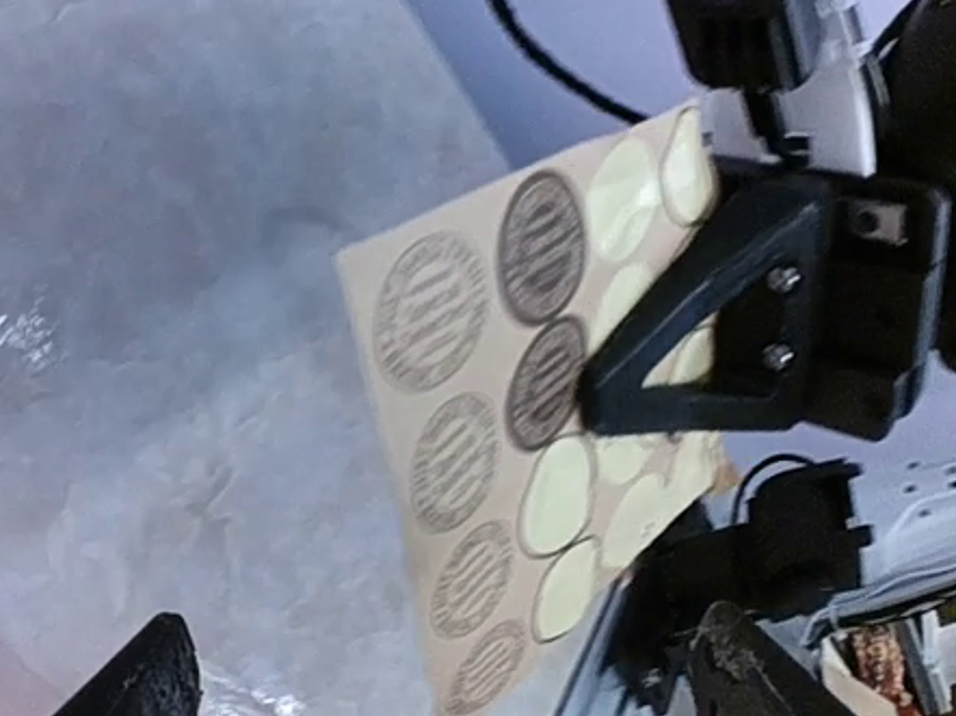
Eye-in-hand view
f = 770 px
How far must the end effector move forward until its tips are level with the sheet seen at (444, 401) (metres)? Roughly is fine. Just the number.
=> 0.04
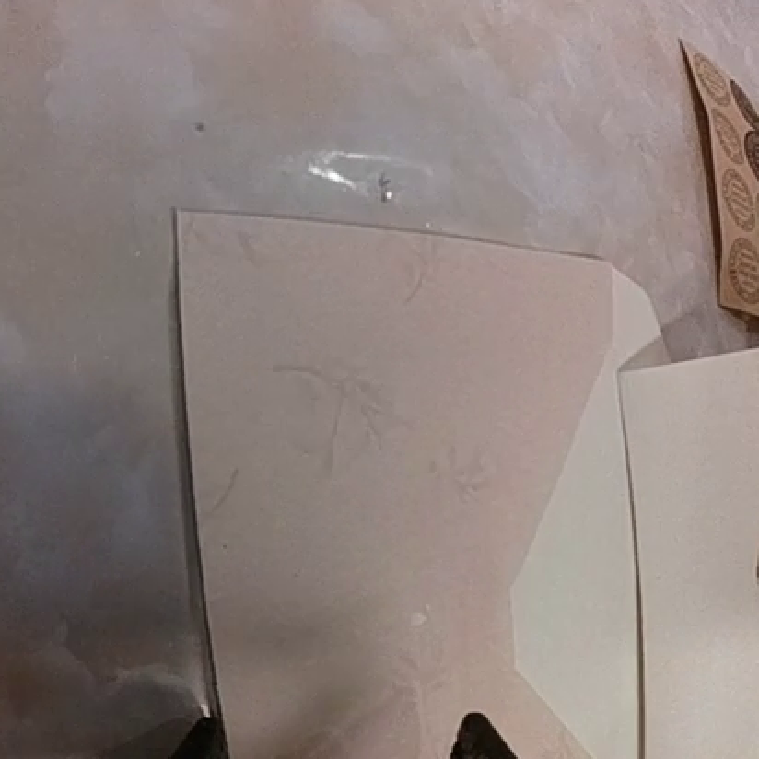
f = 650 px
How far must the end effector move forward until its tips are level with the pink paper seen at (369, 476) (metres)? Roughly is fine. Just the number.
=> 0.04
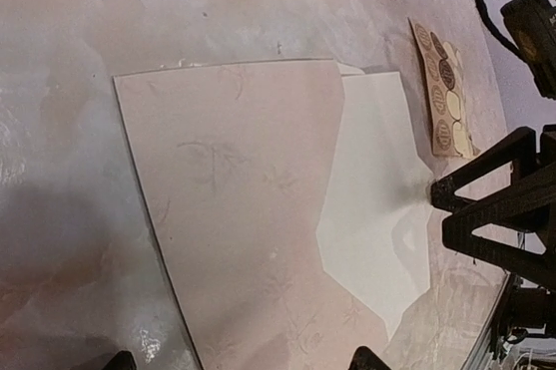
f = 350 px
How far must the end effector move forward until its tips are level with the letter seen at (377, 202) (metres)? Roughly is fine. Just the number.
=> 0.10
